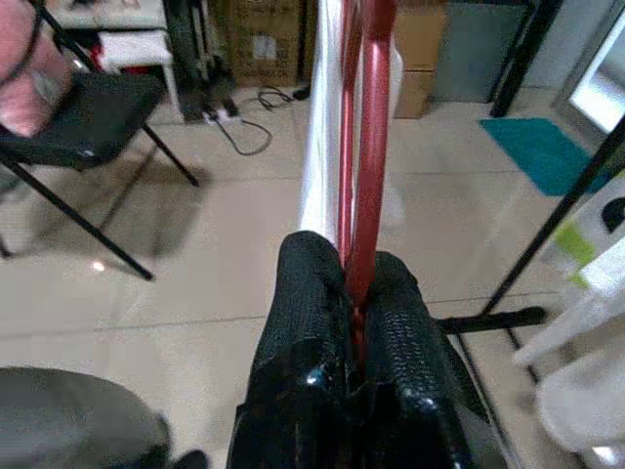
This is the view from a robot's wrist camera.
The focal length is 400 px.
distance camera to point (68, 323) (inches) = 37
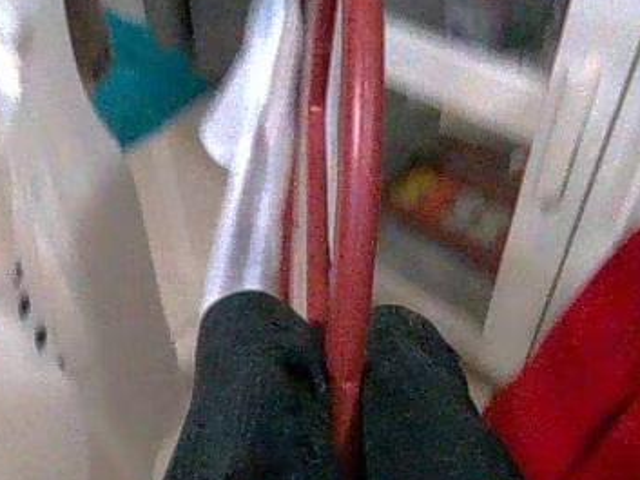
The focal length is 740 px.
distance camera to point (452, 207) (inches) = 42
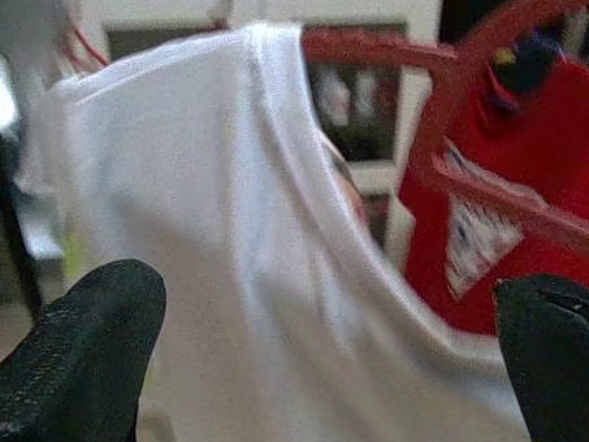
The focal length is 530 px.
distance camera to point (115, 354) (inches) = 3
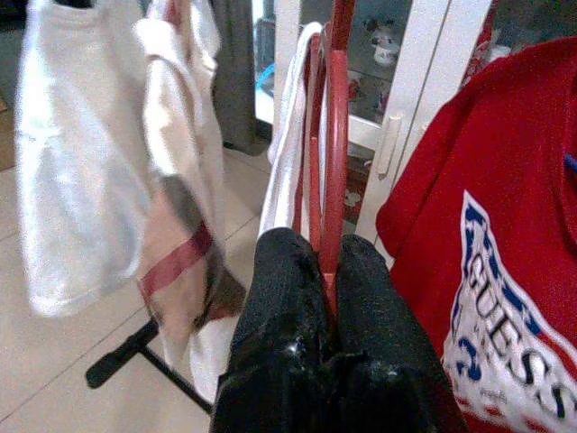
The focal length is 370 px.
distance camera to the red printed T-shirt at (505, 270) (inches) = 12
